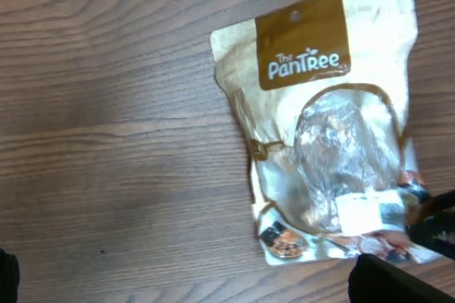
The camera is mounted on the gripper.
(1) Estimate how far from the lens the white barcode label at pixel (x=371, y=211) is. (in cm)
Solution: around 28.6 centimetres
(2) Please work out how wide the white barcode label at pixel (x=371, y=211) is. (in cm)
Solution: around 3.2 centimetres
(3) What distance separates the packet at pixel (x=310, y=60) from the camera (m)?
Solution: around 0.274 metres
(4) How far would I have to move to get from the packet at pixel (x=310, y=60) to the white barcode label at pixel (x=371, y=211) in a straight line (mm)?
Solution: around 131 millimetres
